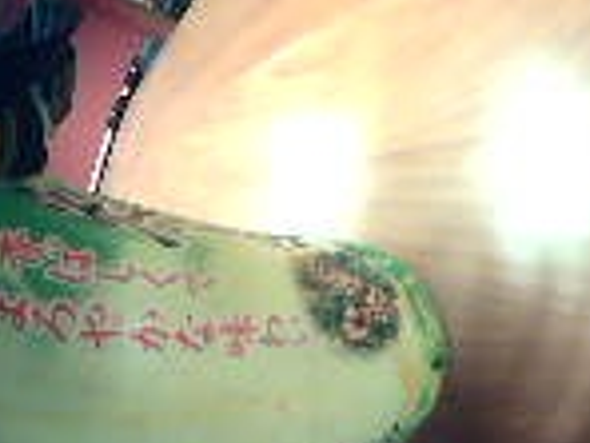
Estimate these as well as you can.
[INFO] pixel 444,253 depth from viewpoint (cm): 8.0
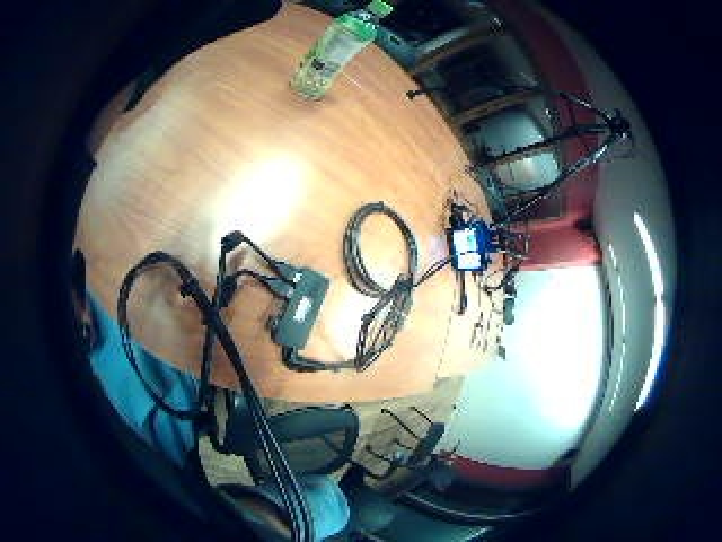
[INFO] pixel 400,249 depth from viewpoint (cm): 32.0
